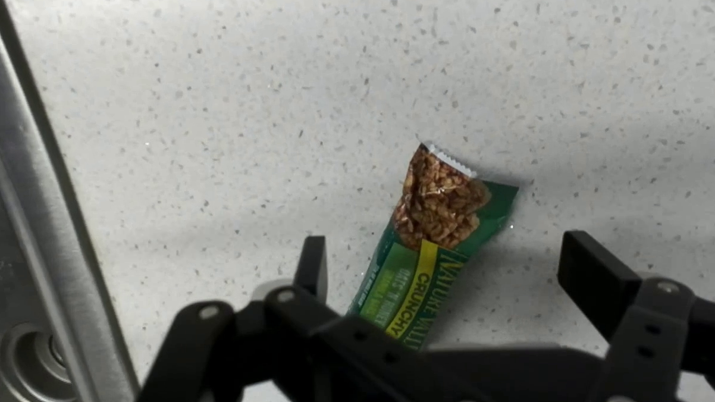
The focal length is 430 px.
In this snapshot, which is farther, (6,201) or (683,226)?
(6,201)

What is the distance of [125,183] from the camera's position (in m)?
0.232

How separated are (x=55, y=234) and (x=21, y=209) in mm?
23

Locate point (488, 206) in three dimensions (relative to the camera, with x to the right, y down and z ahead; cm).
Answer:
(5.9, 0.3, 19.5)

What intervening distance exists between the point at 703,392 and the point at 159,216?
29.8cm

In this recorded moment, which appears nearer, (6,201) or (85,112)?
(85,112)

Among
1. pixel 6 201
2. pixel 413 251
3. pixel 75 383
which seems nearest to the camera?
pixel 413 251

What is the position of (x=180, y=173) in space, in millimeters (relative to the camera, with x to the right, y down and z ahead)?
(-91, -14, 225)

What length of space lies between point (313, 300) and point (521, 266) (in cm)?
13.9

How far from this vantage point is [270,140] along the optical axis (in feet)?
0.699

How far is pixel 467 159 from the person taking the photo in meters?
0.202

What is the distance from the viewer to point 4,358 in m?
0.475

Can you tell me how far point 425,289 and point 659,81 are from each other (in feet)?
0.436

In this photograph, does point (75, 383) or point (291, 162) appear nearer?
point (291, 162)

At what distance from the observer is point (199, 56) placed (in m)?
0.206

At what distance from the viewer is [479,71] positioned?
0.623ft

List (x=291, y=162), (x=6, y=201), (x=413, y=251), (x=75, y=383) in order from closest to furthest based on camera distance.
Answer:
(x=413, y=251)
(x=291, y=162)
(x=6, y=201)
(x=75, y=383)

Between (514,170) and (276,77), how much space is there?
0.391 feet

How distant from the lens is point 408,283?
19.9 cm

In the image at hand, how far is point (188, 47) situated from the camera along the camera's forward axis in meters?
0.205

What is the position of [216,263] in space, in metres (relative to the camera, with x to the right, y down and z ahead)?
(-0.077, 0.034, 0.239)

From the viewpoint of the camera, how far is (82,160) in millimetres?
231

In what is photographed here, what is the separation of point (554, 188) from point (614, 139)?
0.033m
